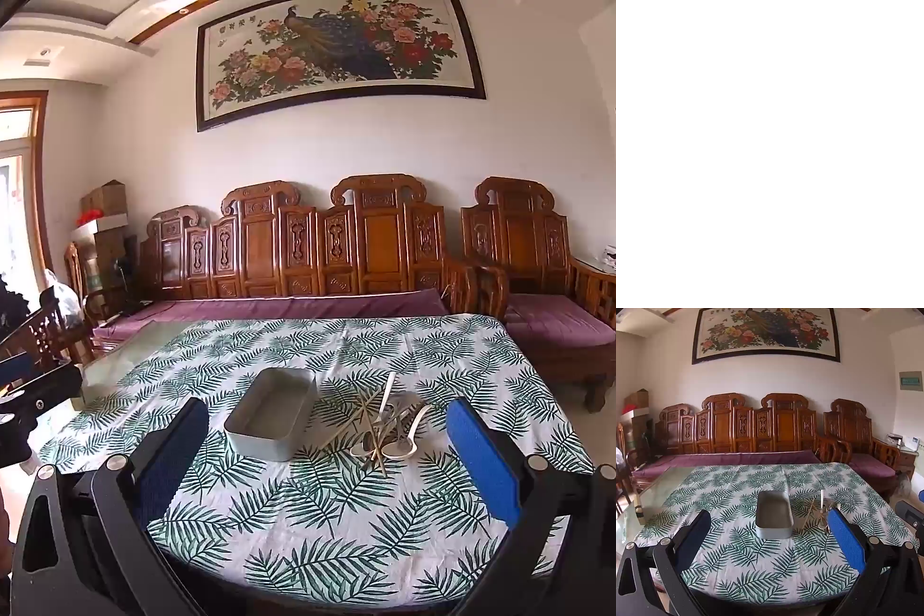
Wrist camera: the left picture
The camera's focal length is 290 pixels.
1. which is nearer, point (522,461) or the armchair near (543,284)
Point (522,461).
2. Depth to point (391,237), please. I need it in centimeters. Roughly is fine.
148 cm.
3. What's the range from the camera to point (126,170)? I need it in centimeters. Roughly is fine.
188 cm.
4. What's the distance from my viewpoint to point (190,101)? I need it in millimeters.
1574 mm.
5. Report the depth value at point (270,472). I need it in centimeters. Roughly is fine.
41 cm.
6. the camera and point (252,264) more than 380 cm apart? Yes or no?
No.
